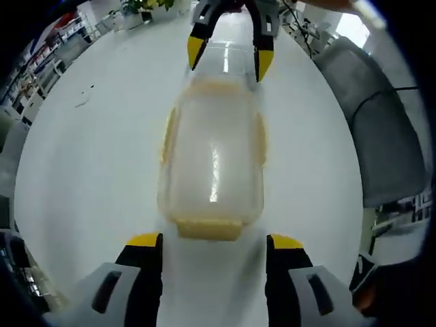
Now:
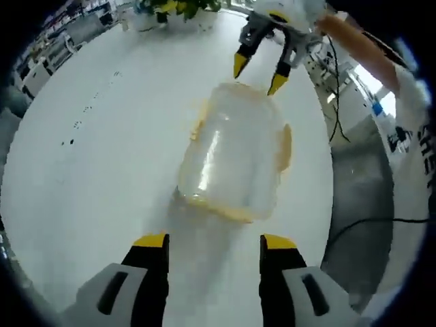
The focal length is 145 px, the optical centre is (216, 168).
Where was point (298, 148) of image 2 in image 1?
[278, 53]
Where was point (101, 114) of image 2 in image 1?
[116, 66]
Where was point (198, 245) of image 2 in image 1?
[211, 99]
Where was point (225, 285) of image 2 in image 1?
[253, 138]
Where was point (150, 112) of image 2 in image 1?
[156, 52]
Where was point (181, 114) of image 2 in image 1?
[180, 47]
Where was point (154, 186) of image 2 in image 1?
[167, 75]
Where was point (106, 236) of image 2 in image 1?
[119, 122]
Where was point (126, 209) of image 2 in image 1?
[142, 94]
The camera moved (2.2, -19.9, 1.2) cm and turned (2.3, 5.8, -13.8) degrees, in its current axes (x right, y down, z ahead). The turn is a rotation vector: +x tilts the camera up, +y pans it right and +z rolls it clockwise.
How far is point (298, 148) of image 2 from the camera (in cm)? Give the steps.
Match in image 1: (278, 53)
Lens distortion: too large to triangulate
Depth by eye ~ 26.9 cm
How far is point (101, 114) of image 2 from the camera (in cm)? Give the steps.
Match in image 1: (116, 66)
Lens distortion: too large to triangulate
Depth by eye ~ 20.5 cm
